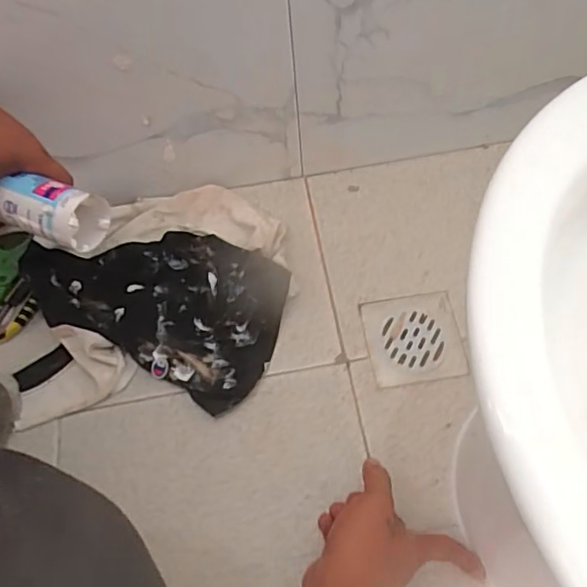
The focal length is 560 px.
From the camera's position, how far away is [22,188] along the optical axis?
1.479 ft

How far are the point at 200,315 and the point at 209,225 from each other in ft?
0.359

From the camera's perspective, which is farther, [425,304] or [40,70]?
[425,304]

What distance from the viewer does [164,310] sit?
1.968 ft

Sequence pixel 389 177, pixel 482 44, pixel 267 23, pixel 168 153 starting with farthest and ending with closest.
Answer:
pixel 389 177, pixel 168 153, pixel 482 44, pixel 267 23

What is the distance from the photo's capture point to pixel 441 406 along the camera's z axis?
56.5 cm

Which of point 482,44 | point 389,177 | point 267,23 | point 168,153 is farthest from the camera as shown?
point 389,177

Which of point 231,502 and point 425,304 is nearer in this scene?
point 231,502

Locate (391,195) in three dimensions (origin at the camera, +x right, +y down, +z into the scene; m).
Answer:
(0.123, -0.122, 0.678)

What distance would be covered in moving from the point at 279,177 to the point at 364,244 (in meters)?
0.141

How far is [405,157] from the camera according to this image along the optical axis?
70.0 centimetres

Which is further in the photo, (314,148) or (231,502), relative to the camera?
(314,148)

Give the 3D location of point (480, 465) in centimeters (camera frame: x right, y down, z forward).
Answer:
(18.1, 16.5, 53.4)

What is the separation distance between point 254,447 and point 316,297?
17.6 cm

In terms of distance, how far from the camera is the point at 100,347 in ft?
1.926

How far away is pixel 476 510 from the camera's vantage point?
515mm

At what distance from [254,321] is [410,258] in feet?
0.641

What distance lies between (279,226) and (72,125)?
24.3cm

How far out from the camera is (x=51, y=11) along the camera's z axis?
468 mm

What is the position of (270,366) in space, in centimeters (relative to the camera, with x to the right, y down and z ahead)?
(-2.4, 7.6, 59.5)

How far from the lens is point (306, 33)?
52.9 cm

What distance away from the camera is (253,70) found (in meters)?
0.557

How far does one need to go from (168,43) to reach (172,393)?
0.343 metres
